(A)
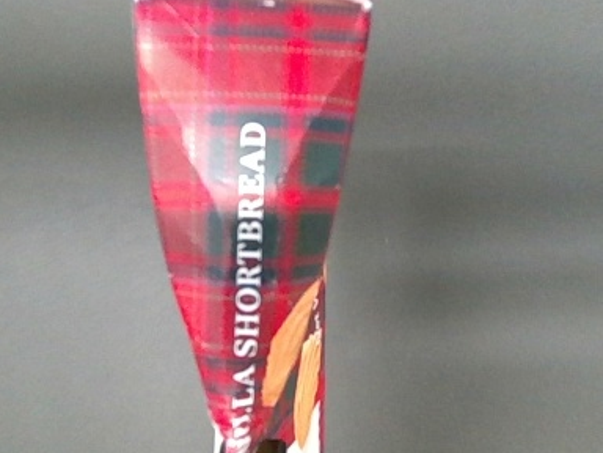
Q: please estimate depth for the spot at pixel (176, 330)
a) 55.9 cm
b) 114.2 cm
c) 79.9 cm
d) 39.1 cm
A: d)
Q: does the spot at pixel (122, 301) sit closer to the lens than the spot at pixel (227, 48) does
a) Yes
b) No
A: b)
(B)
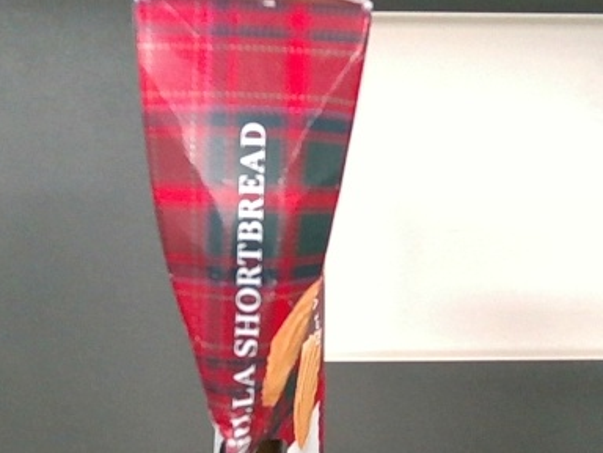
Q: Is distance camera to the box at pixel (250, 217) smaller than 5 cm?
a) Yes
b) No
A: b)
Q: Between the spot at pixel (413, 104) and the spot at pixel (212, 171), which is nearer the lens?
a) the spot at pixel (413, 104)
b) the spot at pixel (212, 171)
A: b)
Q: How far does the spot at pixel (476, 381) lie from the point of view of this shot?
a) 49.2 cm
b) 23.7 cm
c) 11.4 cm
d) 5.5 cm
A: a)
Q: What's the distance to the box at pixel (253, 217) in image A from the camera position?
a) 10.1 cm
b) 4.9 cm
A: a)
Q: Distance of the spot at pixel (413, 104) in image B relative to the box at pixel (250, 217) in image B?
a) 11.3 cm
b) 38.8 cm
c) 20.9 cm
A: b)
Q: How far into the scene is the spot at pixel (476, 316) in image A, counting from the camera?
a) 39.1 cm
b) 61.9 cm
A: a)
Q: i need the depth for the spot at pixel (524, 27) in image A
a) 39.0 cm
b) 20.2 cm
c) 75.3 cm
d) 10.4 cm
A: a)
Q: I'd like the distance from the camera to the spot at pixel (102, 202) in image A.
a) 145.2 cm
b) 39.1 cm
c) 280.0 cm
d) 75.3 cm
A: b)
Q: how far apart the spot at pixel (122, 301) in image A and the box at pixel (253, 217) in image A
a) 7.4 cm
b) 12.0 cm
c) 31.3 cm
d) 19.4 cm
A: c)
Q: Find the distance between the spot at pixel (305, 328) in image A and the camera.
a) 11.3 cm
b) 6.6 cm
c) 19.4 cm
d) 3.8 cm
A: a)
